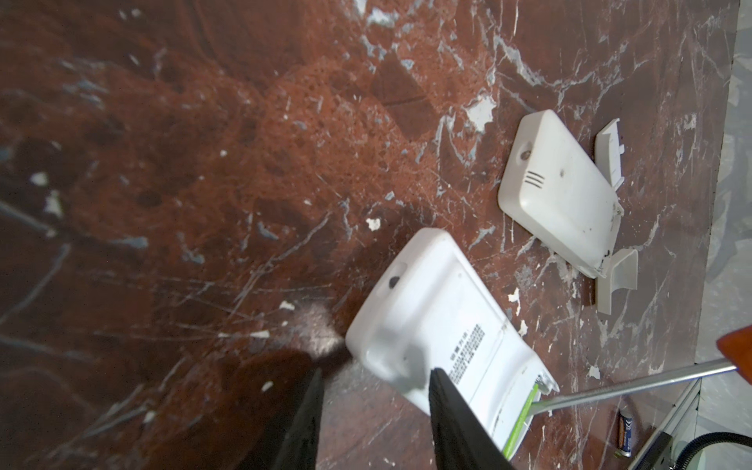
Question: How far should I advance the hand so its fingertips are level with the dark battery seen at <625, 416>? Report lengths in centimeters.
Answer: Around 9.7 cm

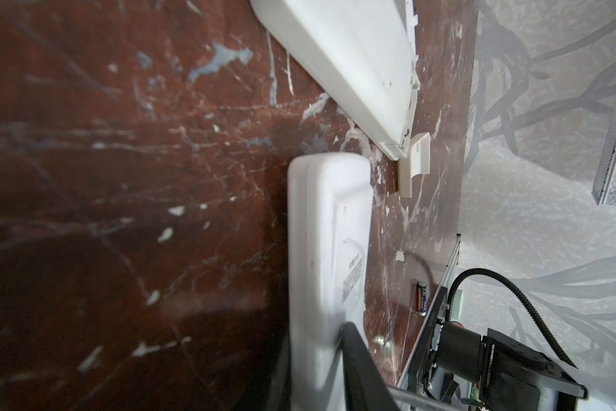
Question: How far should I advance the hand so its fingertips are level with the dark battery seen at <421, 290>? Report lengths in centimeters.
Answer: Around 14.4 cm

